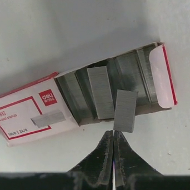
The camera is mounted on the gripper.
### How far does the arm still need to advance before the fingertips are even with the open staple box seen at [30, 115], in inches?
0.5 in

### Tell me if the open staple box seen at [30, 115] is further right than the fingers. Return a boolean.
False

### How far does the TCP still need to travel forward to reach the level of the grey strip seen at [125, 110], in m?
0.006 m

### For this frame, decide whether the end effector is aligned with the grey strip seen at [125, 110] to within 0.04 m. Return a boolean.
True

